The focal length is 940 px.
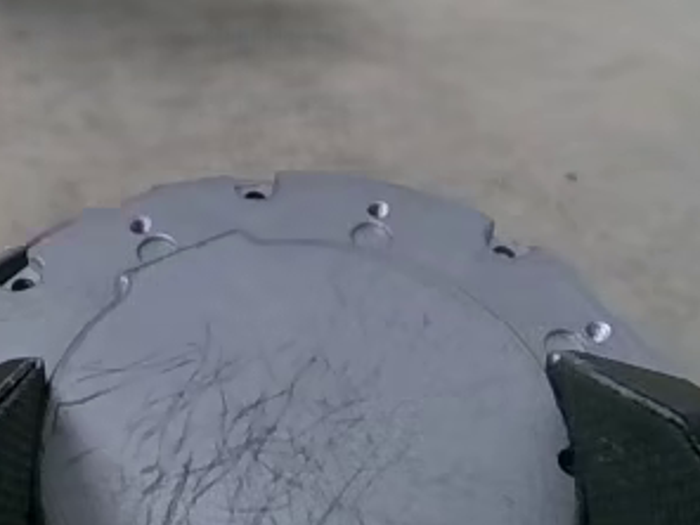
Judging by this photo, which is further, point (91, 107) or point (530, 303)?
point (91, 107)

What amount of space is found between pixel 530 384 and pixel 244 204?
0.043 metres

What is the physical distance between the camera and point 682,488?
0.079 meters

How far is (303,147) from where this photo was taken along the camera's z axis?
0.188 metres

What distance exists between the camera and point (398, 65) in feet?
0.683

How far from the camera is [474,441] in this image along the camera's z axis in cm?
10.2

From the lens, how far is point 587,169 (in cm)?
18.8

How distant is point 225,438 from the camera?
0.098 metres

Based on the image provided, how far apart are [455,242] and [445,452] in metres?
0.035

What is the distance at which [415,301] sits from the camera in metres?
0.114

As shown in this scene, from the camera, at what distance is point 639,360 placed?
0.390 feet

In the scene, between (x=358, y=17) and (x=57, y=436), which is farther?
(x=358, y=17)

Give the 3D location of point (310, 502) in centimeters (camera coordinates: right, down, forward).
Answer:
(-0.4, 2.4, 9.4)

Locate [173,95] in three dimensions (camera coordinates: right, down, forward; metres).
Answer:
(-0.038, -0.036, 0.197)

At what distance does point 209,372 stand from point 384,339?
0.068 feet

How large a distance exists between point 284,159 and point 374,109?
2.4 centimetres

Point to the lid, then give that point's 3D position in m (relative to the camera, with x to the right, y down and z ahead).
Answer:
(303, 500), at (-0.005, 0.024, 0.094)
